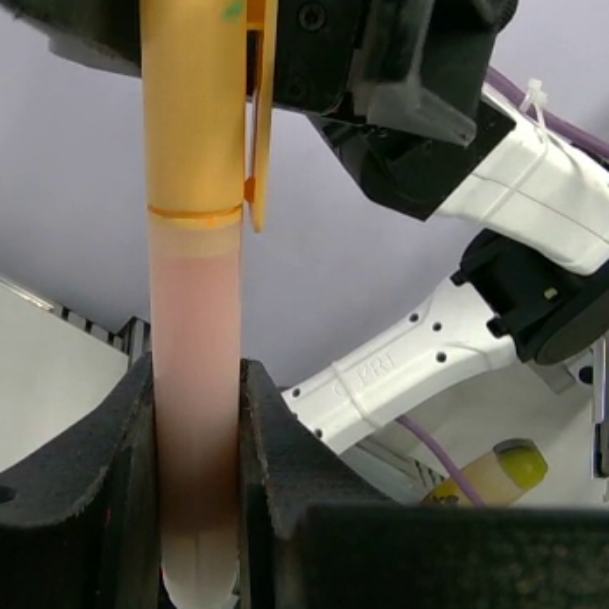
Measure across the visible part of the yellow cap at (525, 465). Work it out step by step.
True size ≈ 6.3 cm
Endpoints: (507, 441), (538, 483)
Apparent size = √((538 − 507)² + (483 − 441)²) = 52 px
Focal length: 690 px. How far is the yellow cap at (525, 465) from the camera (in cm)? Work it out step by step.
Depth = focal length × true size ÷ apparent size = 690 × 6.3 ÷ 52 = 83.6 cm
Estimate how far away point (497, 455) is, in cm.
89.3
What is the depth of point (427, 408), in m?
1.025
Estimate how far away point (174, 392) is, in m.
0.113
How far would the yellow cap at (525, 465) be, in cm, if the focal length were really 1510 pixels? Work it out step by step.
Depth = focal length × true size ÷ apparent size = 1510 × 6.3 ÷ 52 = 182.9 cm
